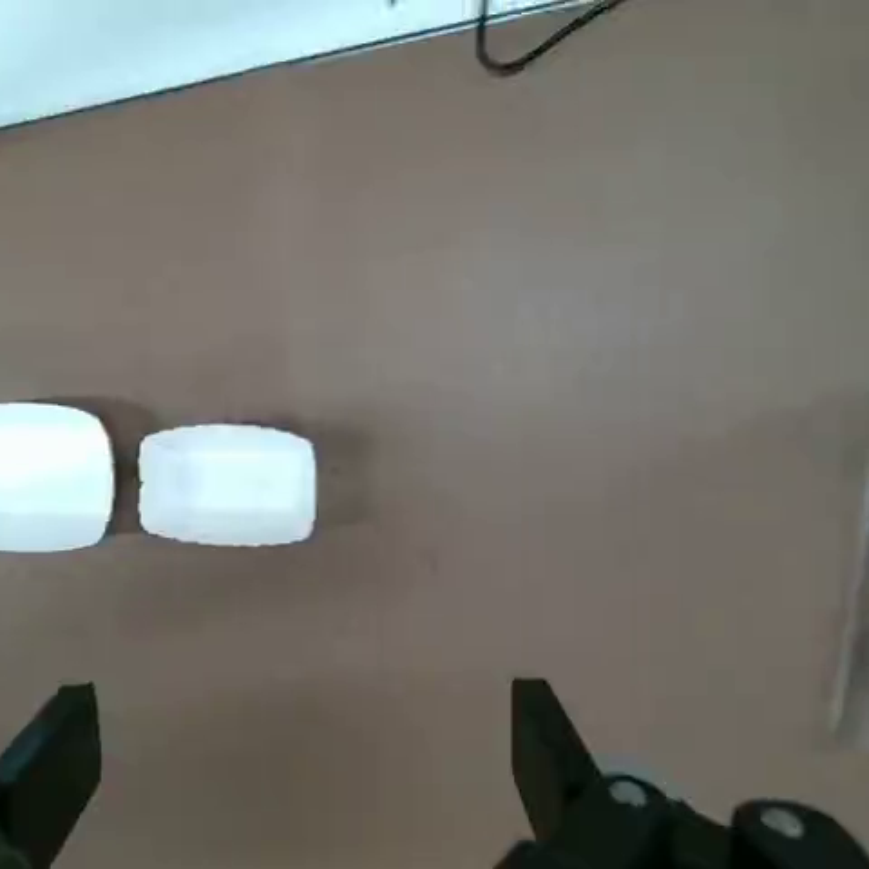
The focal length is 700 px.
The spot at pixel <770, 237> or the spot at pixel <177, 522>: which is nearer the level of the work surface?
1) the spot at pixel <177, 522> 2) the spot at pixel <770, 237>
2)

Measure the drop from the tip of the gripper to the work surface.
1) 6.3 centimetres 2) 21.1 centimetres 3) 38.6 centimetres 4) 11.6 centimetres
3)

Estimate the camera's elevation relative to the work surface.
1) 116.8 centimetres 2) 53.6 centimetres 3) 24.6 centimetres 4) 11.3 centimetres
2)

